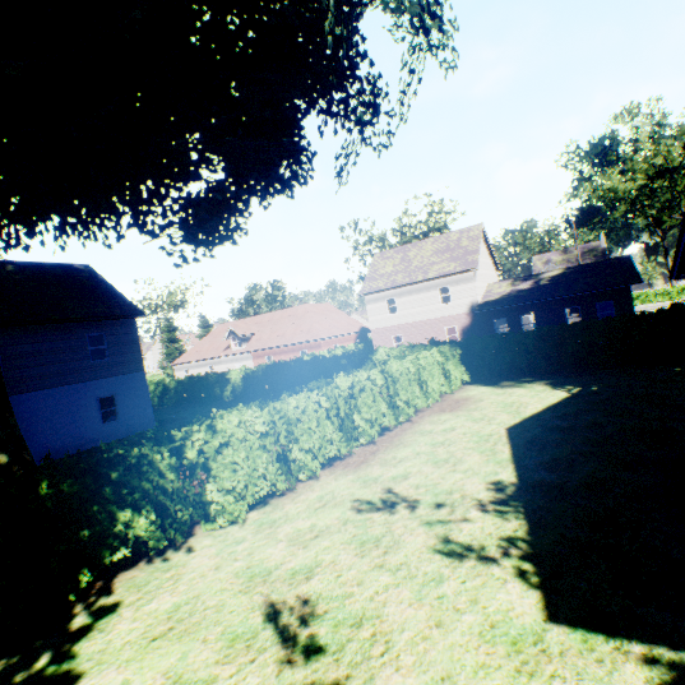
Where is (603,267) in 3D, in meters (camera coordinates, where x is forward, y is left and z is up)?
(32.35, -20.01, 5.78)

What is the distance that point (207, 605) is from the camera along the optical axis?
614 cm

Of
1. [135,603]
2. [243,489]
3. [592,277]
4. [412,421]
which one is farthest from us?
[592,277]

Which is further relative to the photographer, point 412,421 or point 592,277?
point 592,277

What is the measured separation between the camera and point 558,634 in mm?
4687

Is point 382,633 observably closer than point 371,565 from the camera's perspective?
Yes

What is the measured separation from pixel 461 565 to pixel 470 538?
76cm

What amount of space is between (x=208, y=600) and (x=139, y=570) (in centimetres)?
212

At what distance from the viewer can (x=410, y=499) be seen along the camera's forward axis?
871cm

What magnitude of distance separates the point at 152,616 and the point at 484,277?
36.6m

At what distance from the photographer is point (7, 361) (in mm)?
18397

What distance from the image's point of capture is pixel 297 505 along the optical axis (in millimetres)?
9304

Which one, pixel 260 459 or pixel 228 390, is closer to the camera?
pixel 260 459

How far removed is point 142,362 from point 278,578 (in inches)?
826

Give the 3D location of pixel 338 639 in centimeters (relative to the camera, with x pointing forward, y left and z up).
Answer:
(507, 6, -364)

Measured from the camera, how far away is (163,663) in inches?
200

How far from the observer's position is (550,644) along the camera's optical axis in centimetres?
457

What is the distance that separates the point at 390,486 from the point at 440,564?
3.27m

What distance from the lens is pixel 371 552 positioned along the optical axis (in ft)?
22.6

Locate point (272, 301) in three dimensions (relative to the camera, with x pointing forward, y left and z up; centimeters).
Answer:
(6269, 1095, 630)

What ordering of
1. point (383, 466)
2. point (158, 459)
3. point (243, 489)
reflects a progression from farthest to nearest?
point (383, 466) → point (243, 489) → point (158, 459)

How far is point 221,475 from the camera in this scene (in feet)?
28.2

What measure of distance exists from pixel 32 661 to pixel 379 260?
39915mm
